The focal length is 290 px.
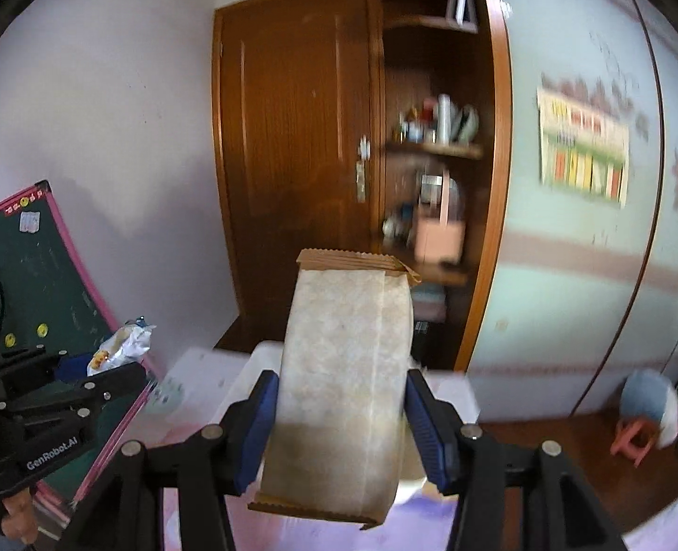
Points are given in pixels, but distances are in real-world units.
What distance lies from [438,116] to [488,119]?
0.752 ft

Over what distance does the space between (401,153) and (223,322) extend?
138.7cm

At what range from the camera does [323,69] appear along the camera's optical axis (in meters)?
1.163

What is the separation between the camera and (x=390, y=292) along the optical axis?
0.411 feet

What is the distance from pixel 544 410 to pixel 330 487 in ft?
4.868

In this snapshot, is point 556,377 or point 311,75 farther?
point 311,75

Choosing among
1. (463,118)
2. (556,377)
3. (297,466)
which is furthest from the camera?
(556,377)

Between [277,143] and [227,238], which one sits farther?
[227,238]

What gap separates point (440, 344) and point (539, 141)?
914mm

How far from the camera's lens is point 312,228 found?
154.4 centimetres

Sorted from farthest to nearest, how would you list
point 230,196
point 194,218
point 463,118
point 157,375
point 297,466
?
1. point 230,196
2. point 194,218
3. point 463,118
4. point 157,375
5. point 297,466

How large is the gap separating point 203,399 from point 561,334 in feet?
3.921

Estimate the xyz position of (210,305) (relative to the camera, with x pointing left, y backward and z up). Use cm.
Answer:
(73.3, -151.5, -16.0)

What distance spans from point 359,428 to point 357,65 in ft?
4.928

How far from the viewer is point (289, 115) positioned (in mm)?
1298

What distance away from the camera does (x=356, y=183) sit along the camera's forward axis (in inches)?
54.95

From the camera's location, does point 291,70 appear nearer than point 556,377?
No

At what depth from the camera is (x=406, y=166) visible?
1.299m

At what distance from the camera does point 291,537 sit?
0.265 metres

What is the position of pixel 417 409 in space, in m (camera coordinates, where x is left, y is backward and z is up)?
(-0.027, -0.088, -0.046)

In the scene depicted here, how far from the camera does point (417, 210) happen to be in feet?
3.542

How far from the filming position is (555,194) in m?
0.663

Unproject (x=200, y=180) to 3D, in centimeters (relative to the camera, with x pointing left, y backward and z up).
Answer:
(72.1, -132.6, 51.3)
